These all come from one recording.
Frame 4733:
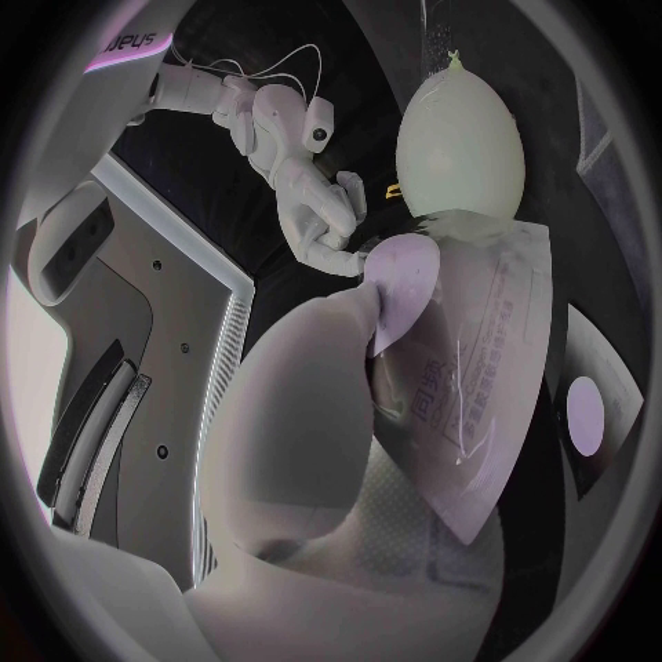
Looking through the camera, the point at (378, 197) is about 1.1 m away.
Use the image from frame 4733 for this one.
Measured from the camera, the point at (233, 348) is 1.6 m away.
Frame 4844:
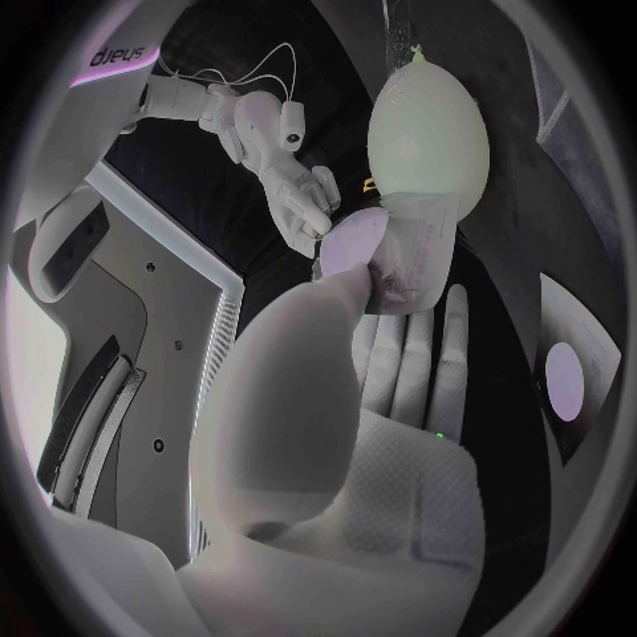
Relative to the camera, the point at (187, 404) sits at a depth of 1.2 m.
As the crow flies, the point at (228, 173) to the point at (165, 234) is 0.8 m.
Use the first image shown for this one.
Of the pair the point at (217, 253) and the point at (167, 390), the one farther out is the point at (217, 253).
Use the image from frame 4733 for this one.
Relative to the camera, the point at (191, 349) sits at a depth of 1.3 m.
